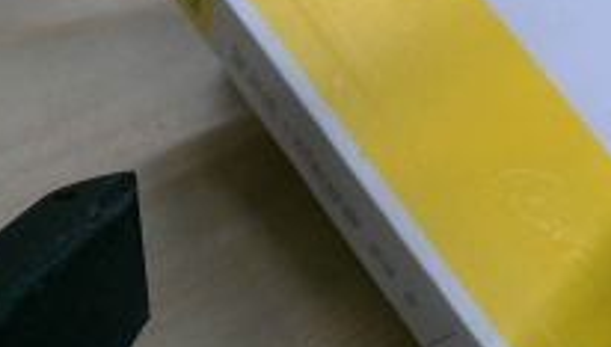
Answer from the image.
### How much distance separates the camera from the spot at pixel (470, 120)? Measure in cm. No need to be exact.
9

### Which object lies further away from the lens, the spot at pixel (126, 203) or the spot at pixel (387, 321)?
spot at pixel (387, 321)

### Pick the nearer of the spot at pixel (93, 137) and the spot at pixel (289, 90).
spot at pixel (289, 90)

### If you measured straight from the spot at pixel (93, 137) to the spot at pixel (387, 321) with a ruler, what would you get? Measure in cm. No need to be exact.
7

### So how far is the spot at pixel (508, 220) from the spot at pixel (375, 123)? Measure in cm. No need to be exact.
2

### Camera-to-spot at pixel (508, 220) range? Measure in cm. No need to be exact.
9

